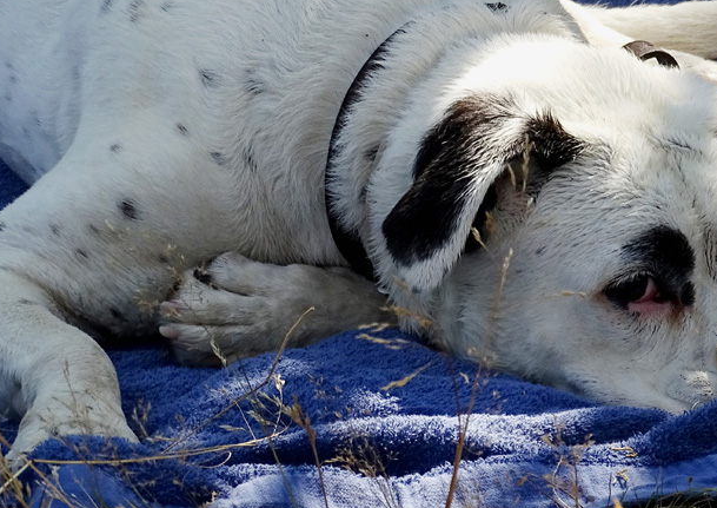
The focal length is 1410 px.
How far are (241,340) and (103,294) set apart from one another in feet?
1.19

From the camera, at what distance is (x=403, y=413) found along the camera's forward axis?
3177 millimetres

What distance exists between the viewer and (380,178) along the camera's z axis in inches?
128

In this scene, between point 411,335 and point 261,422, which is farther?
point 411,335

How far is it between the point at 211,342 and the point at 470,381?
1.98ft

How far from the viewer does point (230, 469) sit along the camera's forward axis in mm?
2928

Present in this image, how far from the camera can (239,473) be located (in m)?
2.94

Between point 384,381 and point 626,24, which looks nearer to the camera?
point 384,381

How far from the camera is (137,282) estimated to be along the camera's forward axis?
11.4 feet

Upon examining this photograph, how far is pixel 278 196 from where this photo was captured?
3506 millimetres

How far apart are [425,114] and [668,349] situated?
2.49 ft

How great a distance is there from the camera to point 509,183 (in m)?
3.16

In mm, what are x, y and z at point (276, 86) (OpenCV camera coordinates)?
(-203, -412, 3464)

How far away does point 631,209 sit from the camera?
3.07 meters

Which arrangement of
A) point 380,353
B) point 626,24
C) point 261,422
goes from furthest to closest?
point 626,24, point 380,353, point 261,422

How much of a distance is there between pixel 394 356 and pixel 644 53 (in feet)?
3.84

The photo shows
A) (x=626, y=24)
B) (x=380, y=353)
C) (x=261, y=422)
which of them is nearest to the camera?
(x=261, y=422)

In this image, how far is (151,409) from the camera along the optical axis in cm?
330

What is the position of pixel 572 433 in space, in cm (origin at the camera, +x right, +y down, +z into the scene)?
(46, 38, 301)

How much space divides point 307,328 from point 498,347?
51 centimetres

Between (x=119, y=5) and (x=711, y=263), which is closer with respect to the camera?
(x=711, y=263)

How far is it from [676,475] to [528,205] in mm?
688

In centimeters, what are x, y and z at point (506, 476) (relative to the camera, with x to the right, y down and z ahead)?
(31, 46, 293)
